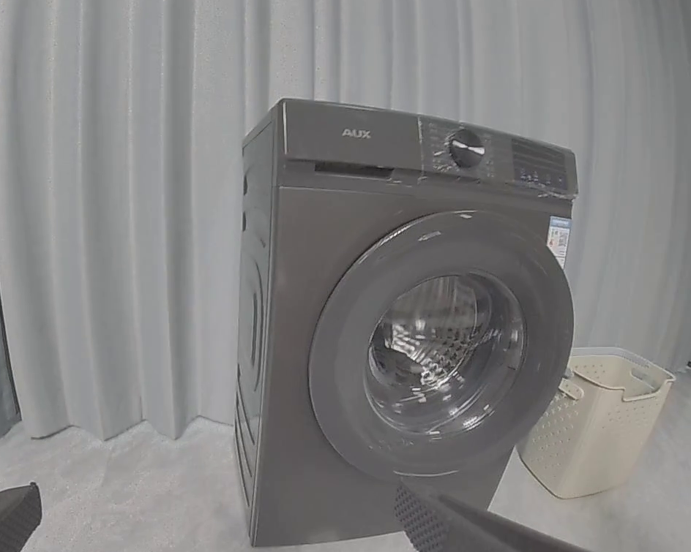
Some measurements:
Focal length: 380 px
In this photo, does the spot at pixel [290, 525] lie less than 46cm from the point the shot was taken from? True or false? false
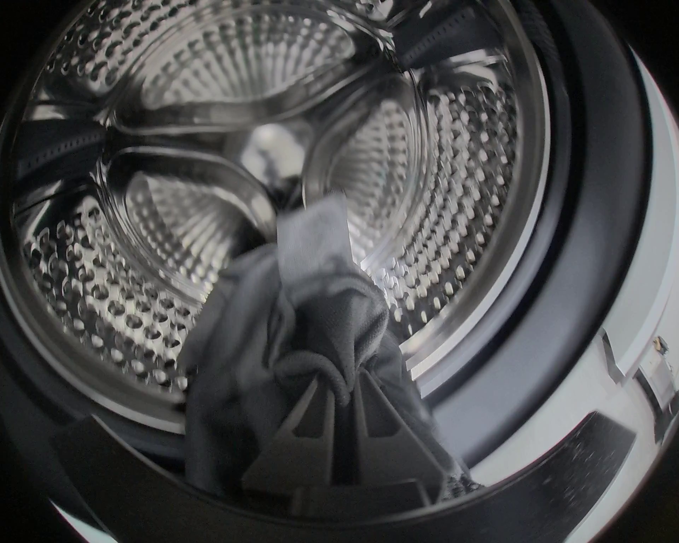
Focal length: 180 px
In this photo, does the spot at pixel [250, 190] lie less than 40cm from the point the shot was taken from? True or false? true
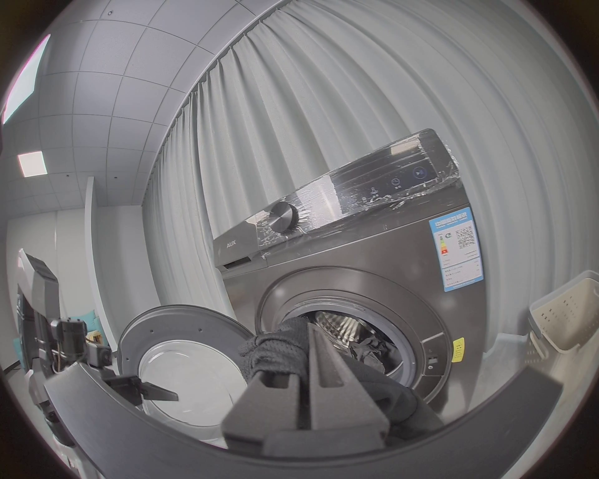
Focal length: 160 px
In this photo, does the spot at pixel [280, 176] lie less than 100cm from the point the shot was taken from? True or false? true
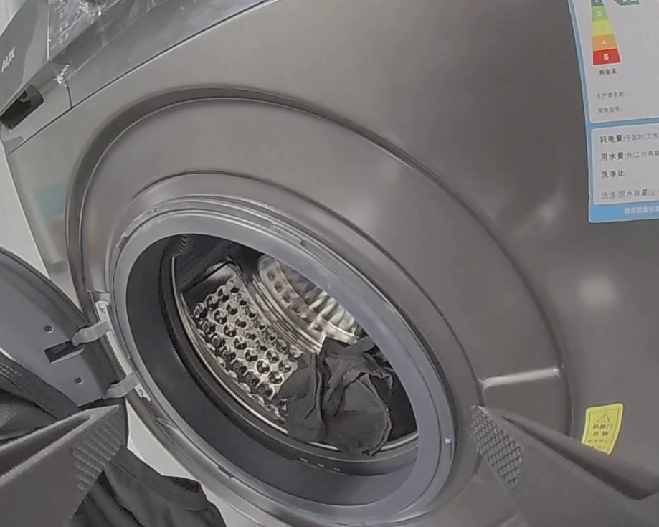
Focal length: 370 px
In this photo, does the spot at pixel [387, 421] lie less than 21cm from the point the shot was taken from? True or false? false
